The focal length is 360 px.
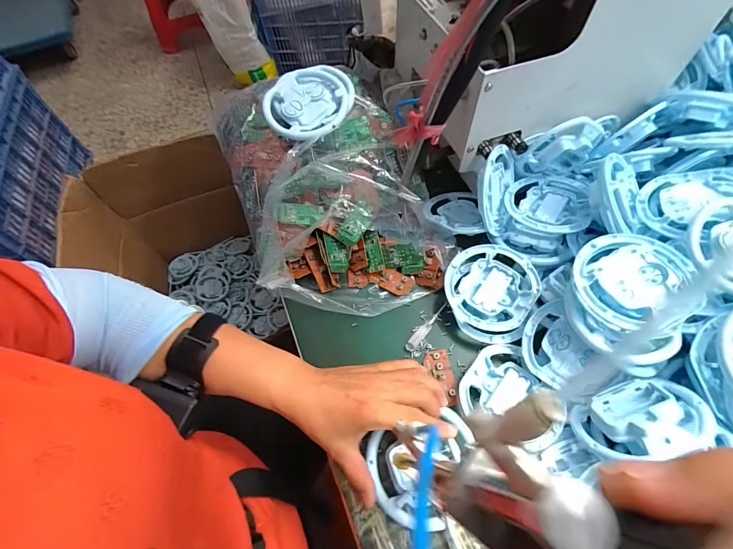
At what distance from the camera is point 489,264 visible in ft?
1.43

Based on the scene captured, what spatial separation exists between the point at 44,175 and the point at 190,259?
0.61 meters

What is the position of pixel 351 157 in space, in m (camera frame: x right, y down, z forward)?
(-0.018, -0.133, 0.406)

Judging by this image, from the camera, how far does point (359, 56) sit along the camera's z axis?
22.67 inches

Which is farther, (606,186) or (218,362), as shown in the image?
(606,186)

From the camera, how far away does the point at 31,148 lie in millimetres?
1279

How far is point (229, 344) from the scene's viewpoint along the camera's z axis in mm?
335

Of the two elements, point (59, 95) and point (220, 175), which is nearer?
point (220, 175)

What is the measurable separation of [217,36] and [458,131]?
1.51 metres

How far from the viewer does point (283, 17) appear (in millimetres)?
1557

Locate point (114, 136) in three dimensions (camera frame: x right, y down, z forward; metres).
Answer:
(-1.202, -0.658, 1.710)

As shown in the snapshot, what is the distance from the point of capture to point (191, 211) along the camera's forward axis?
1543 millimetres

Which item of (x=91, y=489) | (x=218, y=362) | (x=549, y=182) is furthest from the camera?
(x=549, y=182)

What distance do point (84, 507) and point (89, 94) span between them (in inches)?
91.58

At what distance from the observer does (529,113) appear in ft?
1.35

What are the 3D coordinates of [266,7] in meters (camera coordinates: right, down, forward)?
(-0.425, -1.132, 1.515)

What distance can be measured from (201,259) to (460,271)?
111.4 centimetres

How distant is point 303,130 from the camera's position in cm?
43.0

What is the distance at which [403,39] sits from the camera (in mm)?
515

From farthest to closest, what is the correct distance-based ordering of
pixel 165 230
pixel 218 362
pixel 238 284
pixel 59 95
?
pixel 59 95, pixel 165 230, pixel 238 284, pixel 218 362

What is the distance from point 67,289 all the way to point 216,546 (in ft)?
0.76

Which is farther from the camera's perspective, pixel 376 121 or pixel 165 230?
pixel 165 230

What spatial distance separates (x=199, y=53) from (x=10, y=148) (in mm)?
1078
